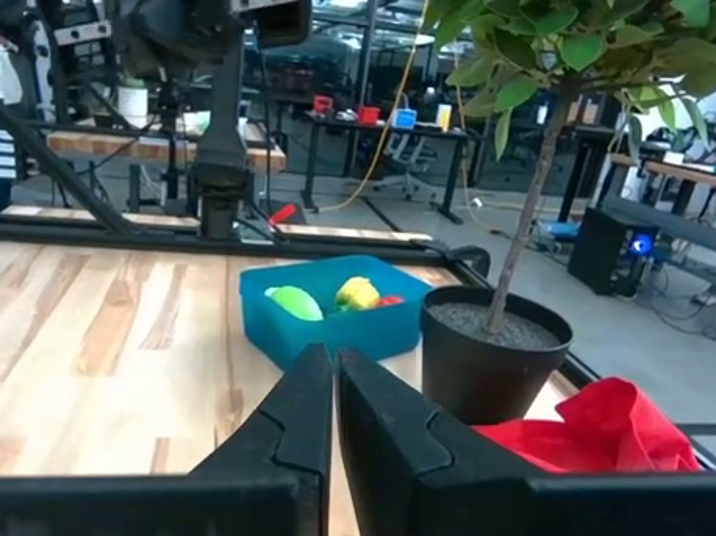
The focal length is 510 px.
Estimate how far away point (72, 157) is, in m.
1.649
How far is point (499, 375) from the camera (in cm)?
37.2
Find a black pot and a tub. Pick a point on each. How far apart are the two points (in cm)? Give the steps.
Black pot: pixel (494, 352), depth ≈ 36.3 cm
Tub: pixel (330, 319), depth ≈ 44.4 cm
Offset across the image ≈ 11.3 cm
Depth offset = 44.4 − 36.3 = 8.1 cm
Straight-line distance = √(offset across the image² + depth offset²) = √(11.3² + 8.1²) = 13.9 cm
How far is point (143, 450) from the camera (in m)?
0.362
